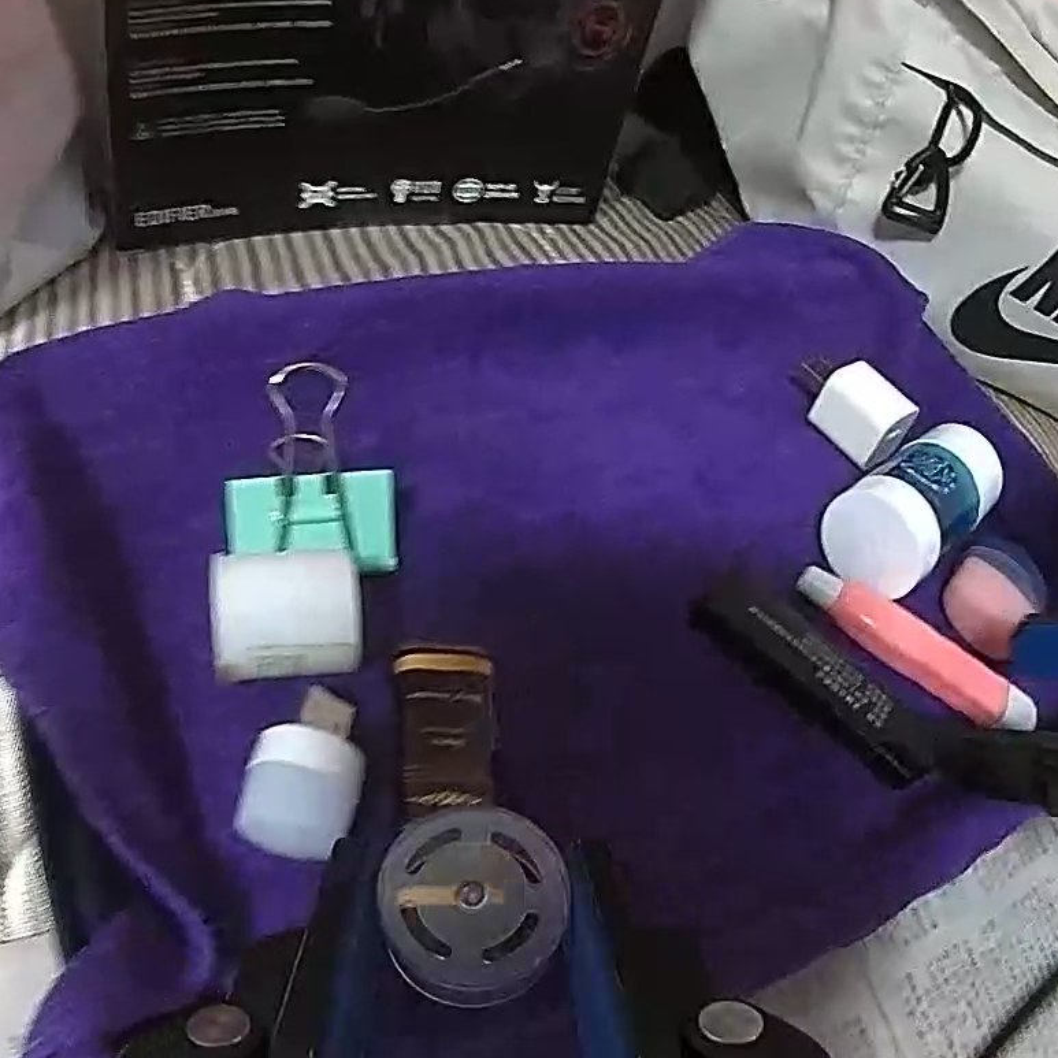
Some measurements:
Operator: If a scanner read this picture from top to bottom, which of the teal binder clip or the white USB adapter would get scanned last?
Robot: the white USB adapter
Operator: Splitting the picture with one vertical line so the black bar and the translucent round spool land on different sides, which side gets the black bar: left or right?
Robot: right
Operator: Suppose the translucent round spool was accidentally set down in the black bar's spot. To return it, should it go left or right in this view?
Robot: left
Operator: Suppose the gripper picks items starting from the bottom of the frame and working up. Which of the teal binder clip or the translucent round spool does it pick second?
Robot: the teal binder clip
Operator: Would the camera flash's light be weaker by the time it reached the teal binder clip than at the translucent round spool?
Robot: yes
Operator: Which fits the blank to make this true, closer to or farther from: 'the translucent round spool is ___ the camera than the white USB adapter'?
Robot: closer to
